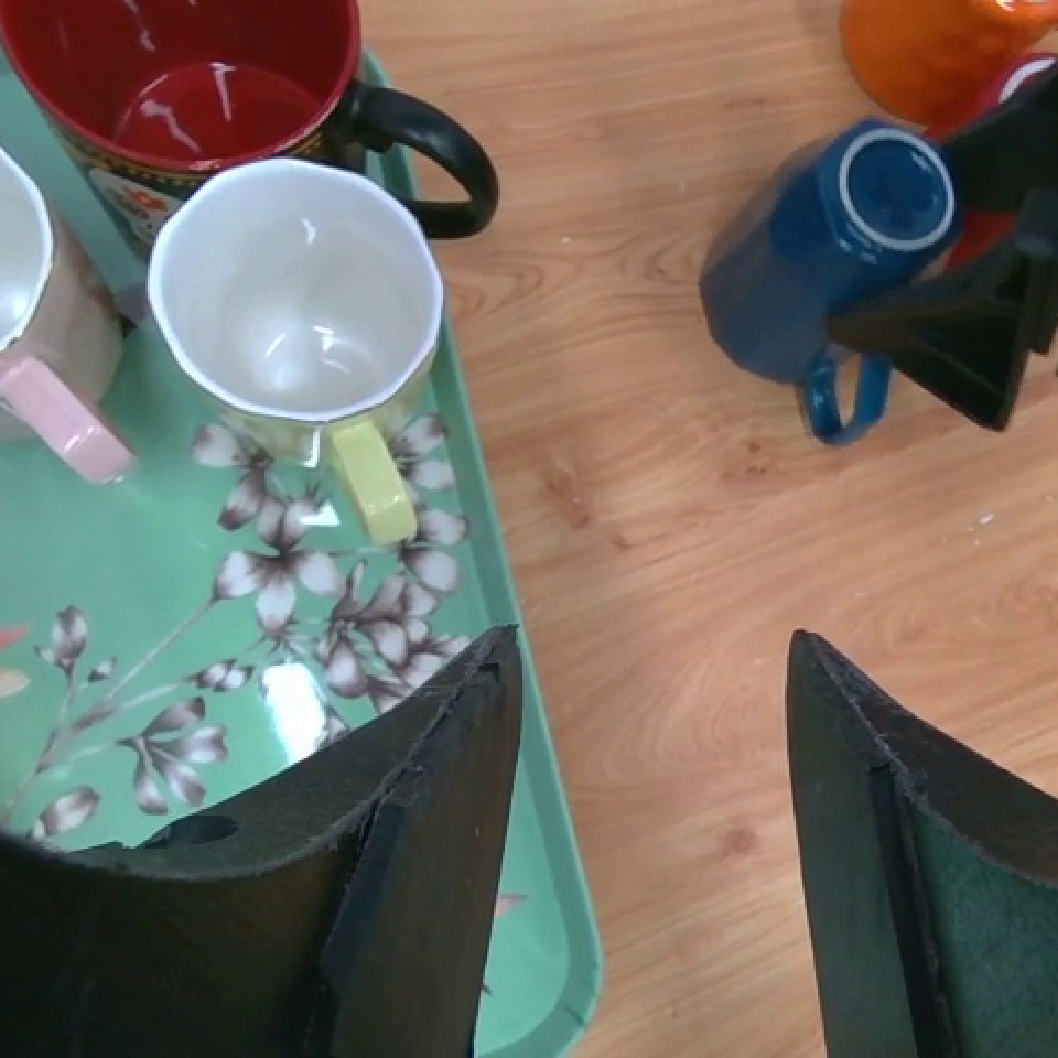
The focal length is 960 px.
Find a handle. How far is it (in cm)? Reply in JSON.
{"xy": [360, 452], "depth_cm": 29.6}
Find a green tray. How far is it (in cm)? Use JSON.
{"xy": [3, 583], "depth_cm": 35.3}
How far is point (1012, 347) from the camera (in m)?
0.319
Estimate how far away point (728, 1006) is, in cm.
40.9
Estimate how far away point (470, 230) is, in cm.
36.2
